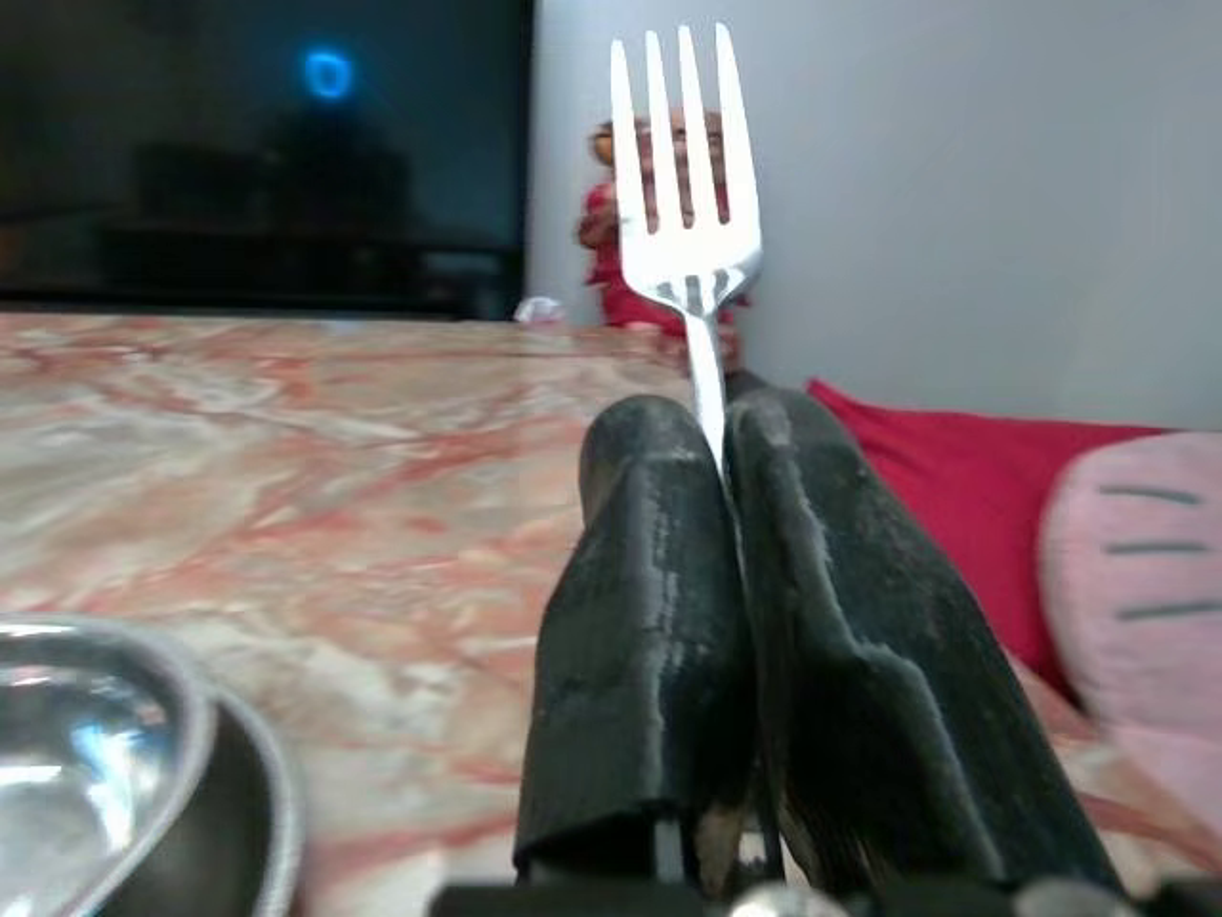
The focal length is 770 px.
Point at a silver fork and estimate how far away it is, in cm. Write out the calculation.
Position in the image: (690, 268)
Edges: (621, 254), (760, 245)
Size in the image = √((760 - 621)² + (254 - 245)²) = 139 px
True size ≈ 2.2 cm
Distance from the camera = focal length · true size / size in the image = 770 · 2.2 / 139 = 12.2 cm
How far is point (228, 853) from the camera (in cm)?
19.4
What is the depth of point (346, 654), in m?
0.326
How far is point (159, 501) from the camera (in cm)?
44.0
